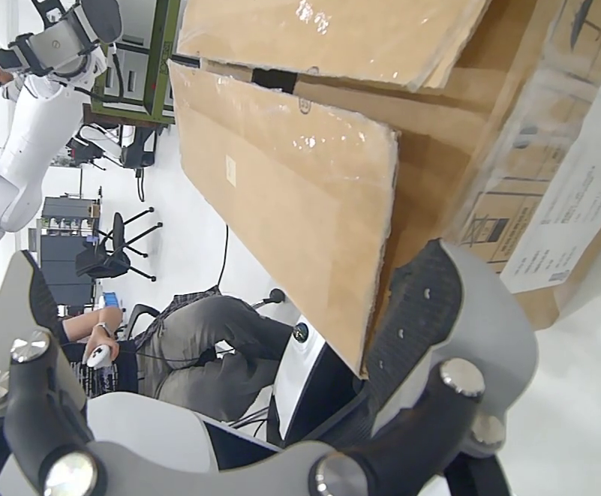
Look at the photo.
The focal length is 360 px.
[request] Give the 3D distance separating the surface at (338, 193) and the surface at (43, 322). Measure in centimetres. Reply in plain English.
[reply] Roughly 11.3 cm in a straight line.
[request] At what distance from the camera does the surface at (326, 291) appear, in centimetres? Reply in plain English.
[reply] Roughly 17.7 cm from the viewpoint.
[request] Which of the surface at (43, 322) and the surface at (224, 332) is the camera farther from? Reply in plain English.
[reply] Looks like the surface at (224, 332).
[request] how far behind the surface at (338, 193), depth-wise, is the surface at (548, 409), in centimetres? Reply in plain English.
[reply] 11.8 cm farther.
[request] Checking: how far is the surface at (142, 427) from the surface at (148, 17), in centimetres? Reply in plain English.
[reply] Roughly 191.1 cm in a straight line.
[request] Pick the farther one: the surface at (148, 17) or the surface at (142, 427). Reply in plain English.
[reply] The farther one is the surface at (148, 17).
